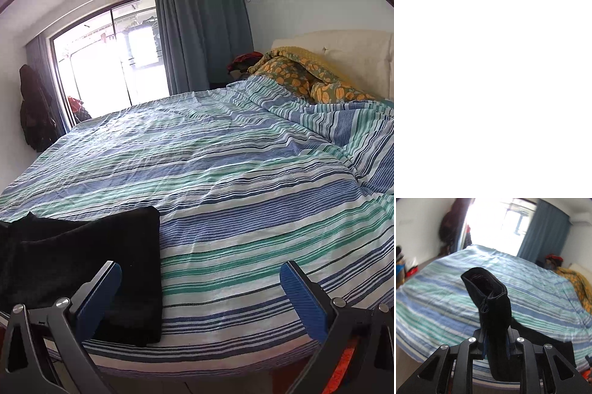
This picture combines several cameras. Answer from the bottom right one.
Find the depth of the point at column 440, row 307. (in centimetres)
About 33.0 centimetres.
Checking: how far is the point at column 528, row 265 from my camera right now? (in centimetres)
About 132.3 centimetres.
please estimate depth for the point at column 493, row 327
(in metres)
About 0.091 metres.
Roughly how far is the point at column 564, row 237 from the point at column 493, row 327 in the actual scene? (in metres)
About 3.073 metres.
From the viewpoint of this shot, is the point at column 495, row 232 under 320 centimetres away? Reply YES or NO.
YES.
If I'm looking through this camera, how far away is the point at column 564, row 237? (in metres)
About 1.657 metres.
